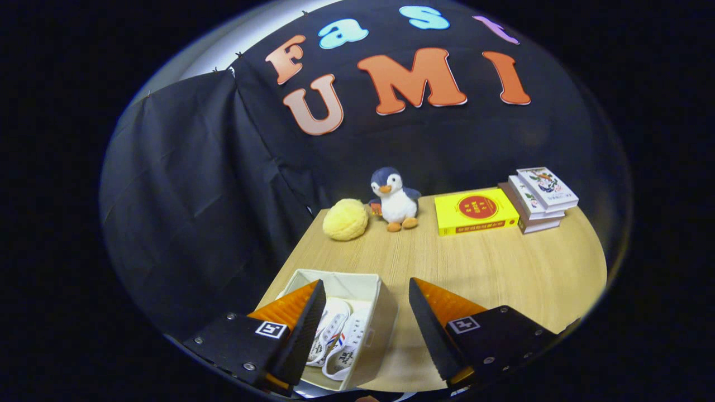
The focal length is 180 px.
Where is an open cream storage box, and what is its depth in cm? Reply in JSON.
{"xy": [377, 312], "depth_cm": 23.5}
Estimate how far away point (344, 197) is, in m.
0.995
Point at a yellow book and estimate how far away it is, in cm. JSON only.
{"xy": [475, 211], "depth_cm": 49.2}
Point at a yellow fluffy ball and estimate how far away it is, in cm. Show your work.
Location: (345, 219)
Edge pixels: (326, 214), (367, 225)
Size in pixels = √((367 − 326)² + (225 − 214)²) = 42 px
Actual size ≈ 14.3 cm
Distance = focal length × actual size ÷ size in pixels = 180 × 14.3 ÷ 42 = 61.3 cm
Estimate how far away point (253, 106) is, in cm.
72.8
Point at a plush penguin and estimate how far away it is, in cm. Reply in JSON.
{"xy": [394, 199], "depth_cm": 56.8}
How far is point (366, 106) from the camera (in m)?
0.626
